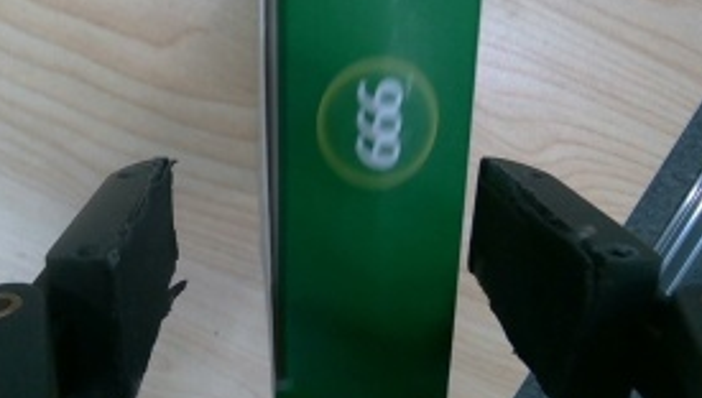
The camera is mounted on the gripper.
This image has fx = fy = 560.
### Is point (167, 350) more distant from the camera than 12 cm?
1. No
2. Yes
2

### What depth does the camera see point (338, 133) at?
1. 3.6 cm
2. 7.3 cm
2

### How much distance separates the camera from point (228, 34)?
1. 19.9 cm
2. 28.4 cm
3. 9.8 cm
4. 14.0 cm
1

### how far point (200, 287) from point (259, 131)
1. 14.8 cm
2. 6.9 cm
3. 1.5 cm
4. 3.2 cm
2

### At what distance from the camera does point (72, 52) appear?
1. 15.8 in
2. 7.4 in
2

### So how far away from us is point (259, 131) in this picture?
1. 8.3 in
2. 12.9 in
1

